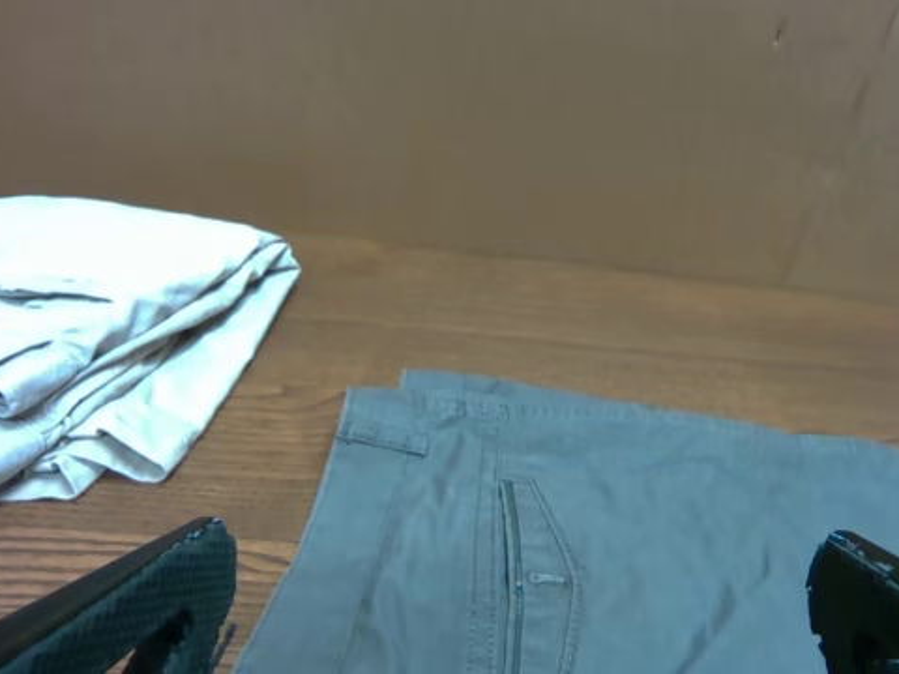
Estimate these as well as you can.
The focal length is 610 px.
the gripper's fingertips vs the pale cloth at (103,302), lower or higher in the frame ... lower
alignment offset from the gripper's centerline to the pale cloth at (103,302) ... left 247 mm, down 63 mm
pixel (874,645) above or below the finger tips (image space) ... below
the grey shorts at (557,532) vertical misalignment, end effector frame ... down 156 mm
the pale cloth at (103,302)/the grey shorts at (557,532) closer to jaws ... the grey shorts
